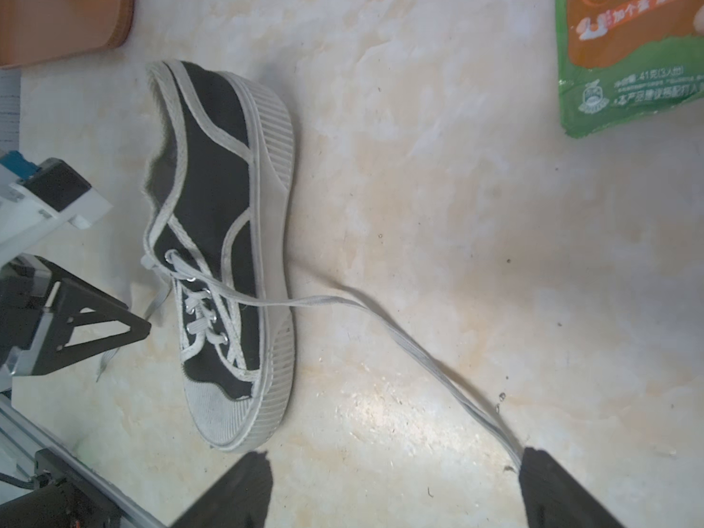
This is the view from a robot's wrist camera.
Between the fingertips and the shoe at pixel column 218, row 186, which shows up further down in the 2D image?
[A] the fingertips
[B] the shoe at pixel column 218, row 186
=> [A] the fingertips
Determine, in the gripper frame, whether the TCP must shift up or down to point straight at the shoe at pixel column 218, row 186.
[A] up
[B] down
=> [A] up
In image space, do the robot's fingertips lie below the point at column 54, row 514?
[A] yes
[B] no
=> [B] no
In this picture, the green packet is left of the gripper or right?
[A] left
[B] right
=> [B] right
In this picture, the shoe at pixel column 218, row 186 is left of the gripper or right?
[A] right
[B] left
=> [B] left
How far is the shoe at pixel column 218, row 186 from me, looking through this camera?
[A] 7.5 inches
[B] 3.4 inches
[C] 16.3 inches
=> [A] 7.5 inches
